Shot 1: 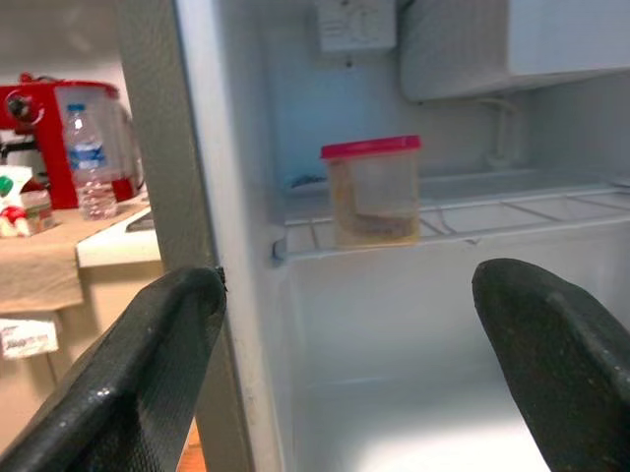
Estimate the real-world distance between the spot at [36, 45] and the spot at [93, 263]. Around 25.9 inches, point to point.
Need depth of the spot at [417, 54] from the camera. Estimated at 15.7 inches.
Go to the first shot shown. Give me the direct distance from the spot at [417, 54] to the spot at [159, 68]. They're about 12.7 inches apart.
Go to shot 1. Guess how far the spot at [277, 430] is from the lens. About 8.3 inches.
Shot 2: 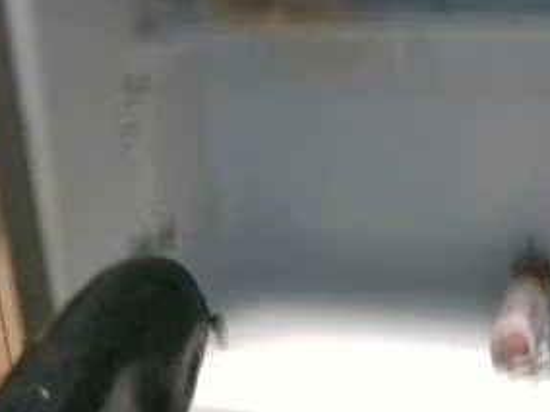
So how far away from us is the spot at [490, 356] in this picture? The spot at [490, 356] sits about 17.0 inches away.
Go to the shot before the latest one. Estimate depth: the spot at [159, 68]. That's 5.7 inches.
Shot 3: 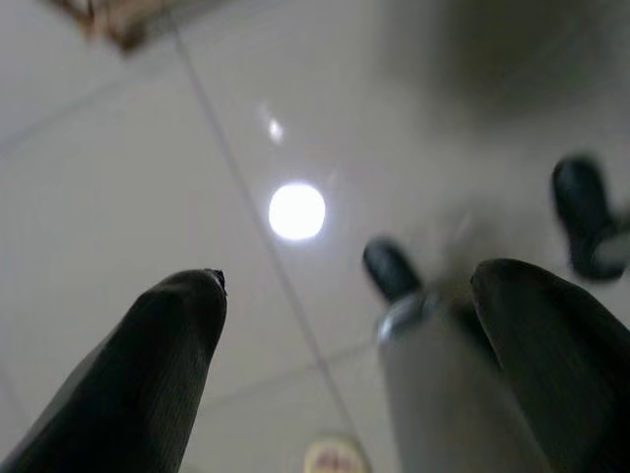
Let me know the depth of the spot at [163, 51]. Close to 26.0 inches.
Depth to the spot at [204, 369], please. The depth is 3.3 inches.
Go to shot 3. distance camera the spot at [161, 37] 25.8 inches, roughly.
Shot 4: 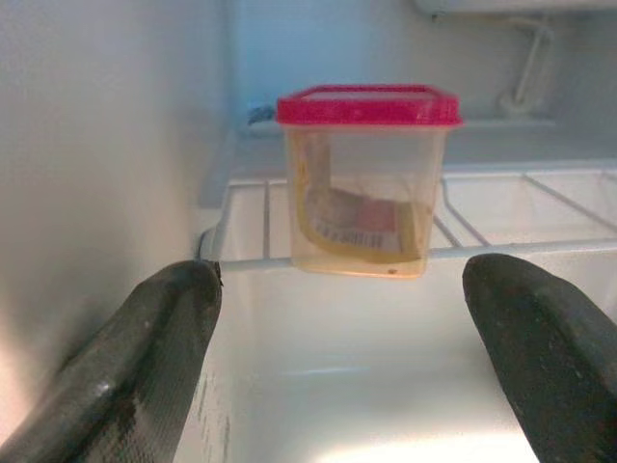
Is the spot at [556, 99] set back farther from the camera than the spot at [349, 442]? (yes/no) Yes
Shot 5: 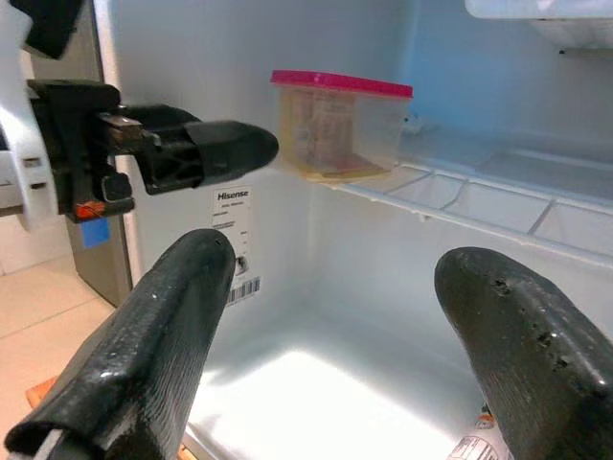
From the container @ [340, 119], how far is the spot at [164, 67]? Just about 4.6 inches.
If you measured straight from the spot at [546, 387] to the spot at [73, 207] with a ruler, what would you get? Best guess: 7.0 inches.
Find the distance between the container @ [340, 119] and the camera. Somewhere near 9.8 inches.
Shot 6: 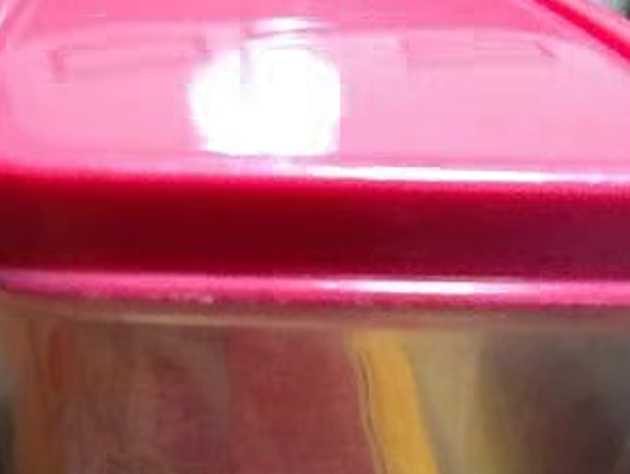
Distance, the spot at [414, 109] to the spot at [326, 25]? My estimate is 0.8 inches.
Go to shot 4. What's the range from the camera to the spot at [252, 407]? Depth: 12.2 inches.
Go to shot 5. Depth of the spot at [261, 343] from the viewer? Somewhere near 14.8 inches.
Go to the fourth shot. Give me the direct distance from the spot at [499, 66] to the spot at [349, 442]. My estimate is 13.7 inches.
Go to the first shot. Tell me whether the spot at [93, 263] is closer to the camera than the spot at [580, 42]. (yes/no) No
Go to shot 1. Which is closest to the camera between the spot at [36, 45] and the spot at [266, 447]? The spot at [266, 447] is in front.
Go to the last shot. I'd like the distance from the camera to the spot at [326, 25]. Depth: 3.2 inches.
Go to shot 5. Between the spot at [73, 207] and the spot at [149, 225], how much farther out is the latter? I'd say 4.3 inches.
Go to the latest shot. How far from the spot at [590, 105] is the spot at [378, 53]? About 0.7 inches apart.
